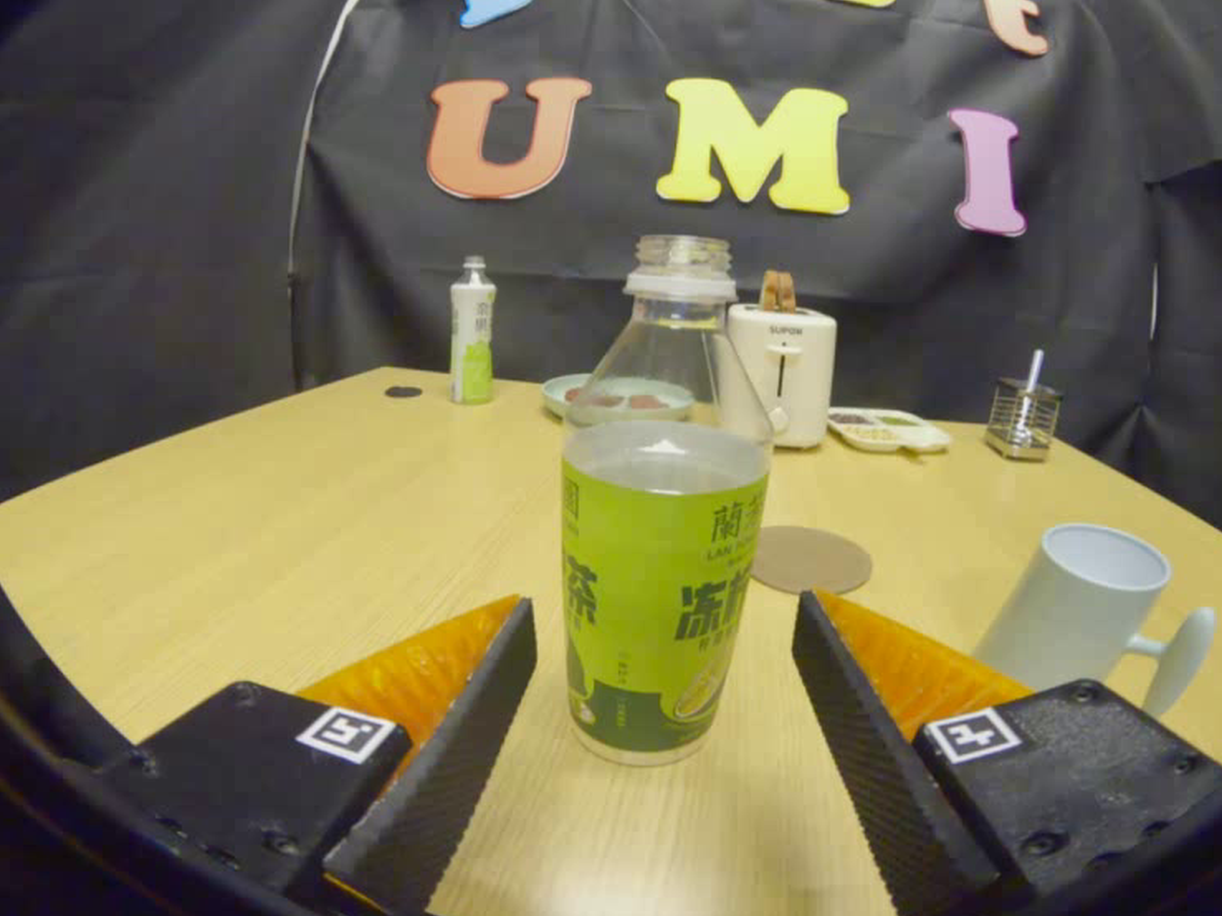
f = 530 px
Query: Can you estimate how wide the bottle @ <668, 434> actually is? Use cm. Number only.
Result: 5.5
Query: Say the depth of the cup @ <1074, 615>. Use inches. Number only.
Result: 5.7
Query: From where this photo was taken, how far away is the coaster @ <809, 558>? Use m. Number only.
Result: 0.347
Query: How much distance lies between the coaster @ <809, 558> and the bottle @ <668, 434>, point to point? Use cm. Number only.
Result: 25.8
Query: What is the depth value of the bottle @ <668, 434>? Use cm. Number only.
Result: 13.9
